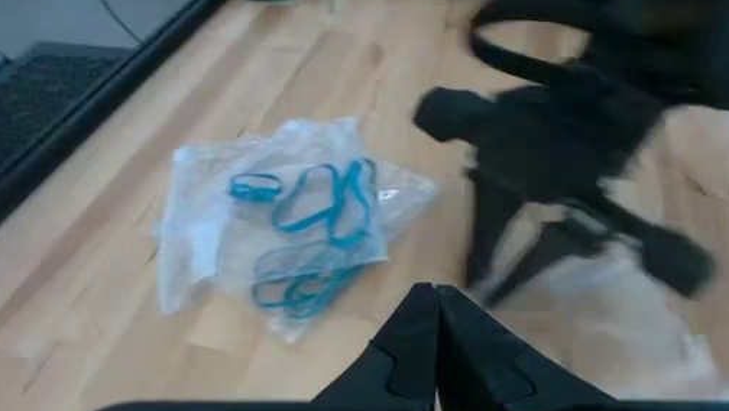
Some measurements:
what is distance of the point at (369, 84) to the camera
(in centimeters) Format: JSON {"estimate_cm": 46.3}
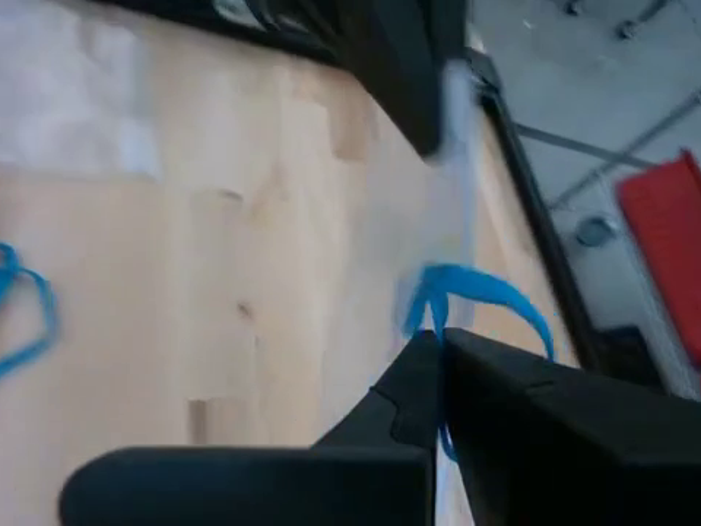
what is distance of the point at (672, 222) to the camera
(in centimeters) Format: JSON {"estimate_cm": 118.2}
